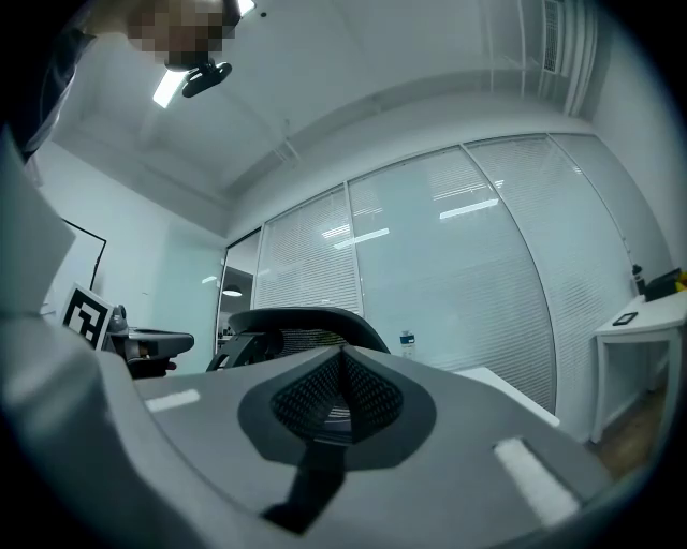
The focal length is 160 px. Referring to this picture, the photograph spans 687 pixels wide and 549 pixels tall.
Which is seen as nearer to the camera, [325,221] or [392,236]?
[392,236]

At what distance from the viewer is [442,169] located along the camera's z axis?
1.029 m

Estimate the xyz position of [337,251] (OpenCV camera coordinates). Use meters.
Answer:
(-0.042, -0.136, 1.224)

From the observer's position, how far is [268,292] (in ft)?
4.654

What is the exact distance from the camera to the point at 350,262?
114.4 cm

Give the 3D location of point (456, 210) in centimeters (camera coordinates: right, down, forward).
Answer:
(75.0, -38.8, 90.9)

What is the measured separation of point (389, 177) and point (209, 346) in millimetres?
2734

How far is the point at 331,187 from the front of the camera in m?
1.464

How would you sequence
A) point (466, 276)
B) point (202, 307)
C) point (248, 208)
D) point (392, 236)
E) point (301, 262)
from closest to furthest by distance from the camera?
point (466, 276), point (392, 236), point (301, 262), point (202, 307), point (248, 208)

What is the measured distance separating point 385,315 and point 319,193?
4.201 feet

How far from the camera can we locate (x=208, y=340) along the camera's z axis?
5.265ft

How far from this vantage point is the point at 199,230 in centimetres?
180.8

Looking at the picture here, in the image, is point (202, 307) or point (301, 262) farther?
point (202, 307)

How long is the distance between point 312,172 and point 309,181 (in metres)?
0.161

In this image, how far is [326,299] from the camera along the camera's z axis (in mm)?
1132

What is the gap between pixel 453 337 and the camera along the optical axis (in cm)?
73.2

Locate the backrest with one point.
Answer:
[296,323]

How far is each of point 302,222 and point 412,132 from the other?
1458 millimetres
